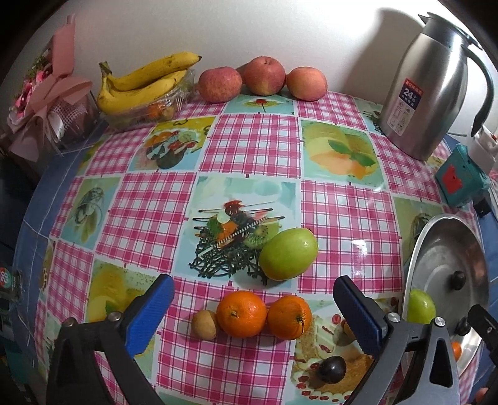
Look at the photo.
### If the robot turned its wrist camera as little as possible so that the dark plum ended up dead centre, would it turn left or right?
Right.

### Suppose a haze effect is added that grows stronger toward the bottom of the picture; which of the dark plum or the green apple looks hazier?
The dark plum.

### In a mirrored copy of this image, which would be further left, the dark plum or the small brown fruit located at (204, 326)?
The dark plum.

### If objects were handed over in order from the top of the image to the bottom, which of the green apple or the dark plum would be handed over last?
The dark plum.

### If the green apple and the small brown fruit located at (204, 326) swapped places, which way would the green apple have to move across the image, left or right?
Left.

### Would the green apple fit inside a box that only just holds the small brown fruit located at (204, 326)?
No.

